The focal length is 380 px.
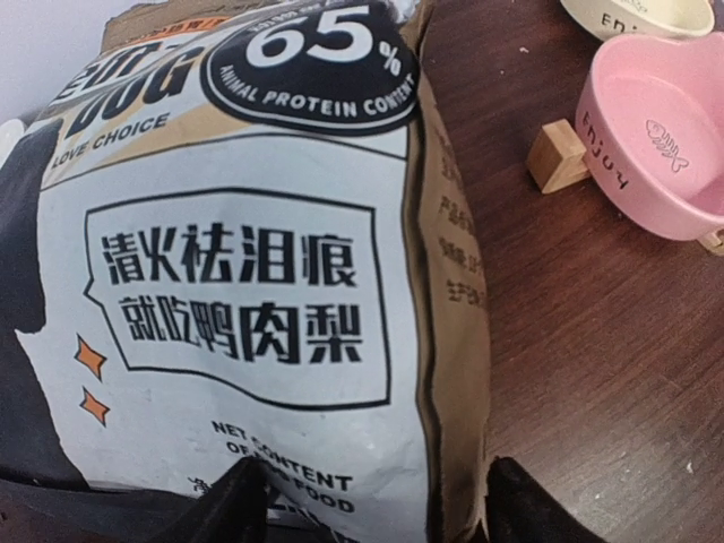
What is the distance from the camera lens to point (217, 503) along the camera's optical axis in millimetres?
61

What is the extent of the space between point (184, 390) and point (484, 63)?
25.9 centimetres

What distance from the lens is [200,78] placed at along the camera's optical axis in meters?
0.08

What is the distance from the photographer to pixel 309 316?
72mm

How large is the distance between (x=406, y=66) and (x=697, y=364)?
22.8cm

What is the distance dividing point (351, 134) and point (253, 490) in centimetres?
8.2

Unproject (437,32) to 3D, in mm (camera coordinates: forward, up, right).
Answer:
(236, 185, 48)

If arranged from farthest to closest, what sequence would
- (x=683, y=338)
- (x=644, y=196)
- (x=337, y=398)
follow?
(x=683, y=338) > (x=644, y=196) > (x=337, y=398)

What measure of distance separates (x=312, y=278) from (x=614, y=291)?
185 millimetres

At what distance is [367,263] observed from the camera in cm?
7.8

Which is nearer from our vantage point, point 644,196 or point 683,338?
point 644,196

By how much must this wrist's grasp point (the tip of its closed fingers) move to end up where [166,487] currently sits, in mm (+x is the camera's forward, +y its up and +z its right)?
(3, -12, -66)

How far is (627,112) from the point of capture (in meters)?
0.17

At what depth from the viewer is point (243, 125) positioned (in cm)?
7.7

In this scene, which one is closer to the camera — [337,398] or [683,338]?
[337,398]

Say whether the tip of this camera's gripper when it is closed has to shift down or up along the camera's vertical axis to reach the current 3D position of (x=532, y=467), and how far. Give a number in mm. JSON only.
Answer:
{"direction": "down", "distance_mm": 44}

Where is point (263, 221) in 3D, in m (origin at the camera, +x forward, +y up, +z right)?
(0.075, 0.013, -0.022)

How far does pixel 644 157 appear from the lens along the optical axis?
169 mm

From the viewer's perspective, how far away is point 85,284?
3.03 inches

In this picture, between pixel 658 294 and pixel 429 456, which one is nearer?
pixel 429 456

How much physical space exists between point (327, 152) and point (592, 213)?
0.18 meters

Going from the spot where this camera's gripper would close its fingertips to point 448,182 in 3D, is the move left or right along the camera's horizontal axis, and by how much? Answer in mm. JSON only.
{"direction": "right", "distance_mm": 20}

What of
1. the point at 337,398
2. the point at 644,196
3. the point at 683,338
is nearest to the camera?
the point at 337,398

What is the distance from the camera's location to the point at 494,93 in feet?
0.72

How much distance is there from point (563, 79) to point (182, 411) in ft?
0.93

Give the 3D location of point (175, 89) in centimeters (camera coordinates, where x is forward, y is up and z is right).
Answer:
(8.4, 5.2, -5.3)

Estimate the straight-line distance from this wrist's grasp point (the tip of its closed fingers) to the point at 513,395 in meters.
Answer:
0.11
